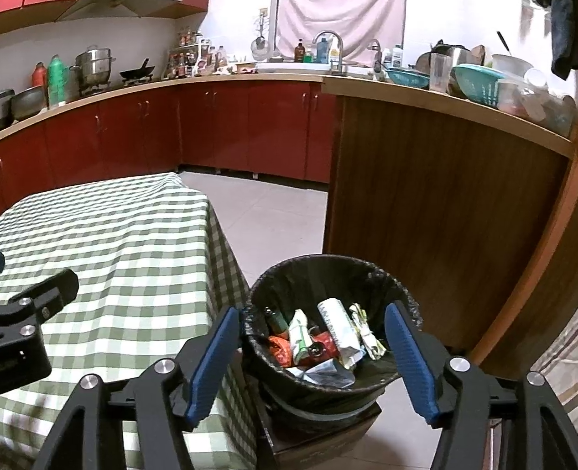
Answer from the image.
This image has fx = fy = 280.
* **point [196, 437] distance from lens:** 14.1 cm.
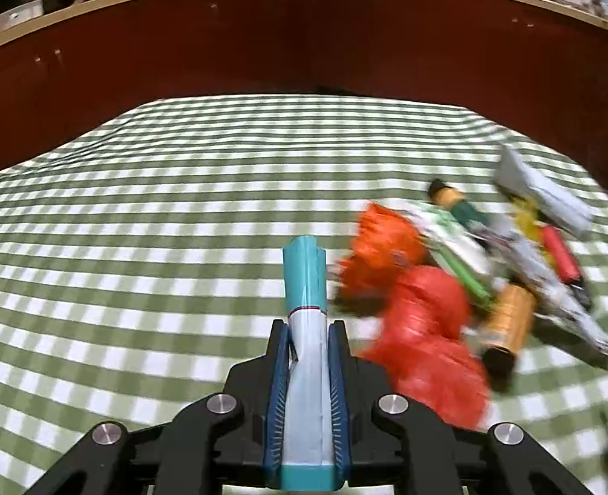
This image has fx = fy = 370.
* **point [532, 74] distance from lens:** 128.5 cm.
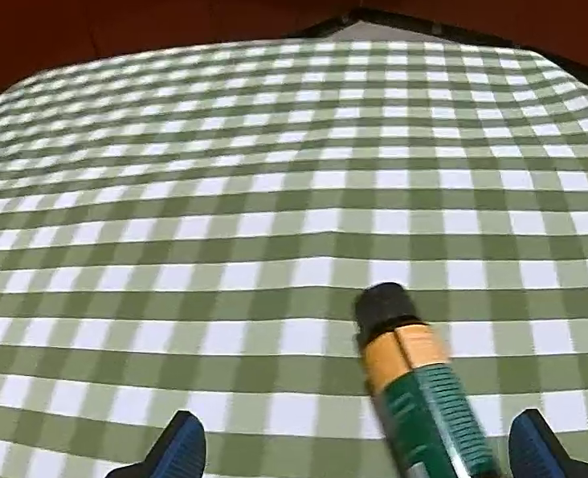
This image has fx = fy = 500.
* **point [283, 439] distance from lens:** 14.1 cm.
